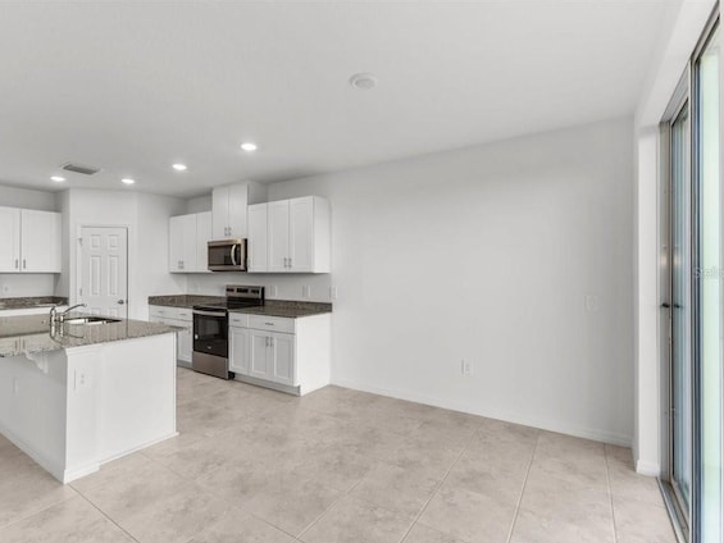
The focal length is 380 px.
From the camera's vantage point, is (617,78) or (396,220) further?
(396,220)

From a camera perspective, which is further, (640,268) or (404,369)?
(404,369)

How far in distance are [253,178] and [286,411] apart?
280 cm

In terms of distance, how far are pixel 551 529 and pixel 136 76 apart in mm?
3405

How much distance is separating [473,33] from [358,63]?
617 millimetres

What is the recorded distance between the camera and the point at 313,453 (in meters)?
2.75

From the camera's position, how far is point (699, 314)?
5.82ft

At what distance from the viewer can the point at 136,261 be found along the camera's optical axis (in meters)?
5.34

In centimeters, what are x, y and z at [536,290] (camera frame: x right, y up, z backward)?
(147, -16, -329)

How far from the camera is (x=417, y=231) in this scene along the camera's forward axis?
3874 millimetres

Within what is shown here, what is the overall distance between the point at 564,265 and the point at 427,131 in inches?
61.7

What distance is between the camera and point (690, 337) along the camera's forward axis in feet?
6.41

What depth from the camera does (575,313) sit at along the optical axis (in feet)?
10.3

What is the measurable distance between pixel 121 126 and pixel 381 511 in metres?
3.32

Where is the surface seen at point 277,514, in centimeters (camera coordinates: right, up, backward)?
(-46, -132, -206)

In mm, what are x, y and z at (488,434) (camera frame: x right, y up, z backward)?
(1016, -1317, -3123)

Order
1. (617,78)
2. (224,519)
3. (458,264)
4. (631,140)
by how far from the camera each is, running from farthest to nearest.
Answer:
(458,264), (631,140), (617,78), (224,519)

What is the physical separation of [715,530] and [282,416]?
2.84 meters

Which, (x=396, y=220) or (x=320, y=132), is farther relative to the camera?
(x=396, y=220)

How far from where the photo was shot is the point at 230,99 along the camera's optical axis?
256 centimetres

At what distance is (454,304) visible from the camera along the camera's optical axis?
12.0ft

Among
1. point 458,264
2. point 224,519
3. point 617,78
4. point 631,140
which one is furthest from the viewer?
point 458,264

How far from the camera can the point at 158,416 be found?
292 cm
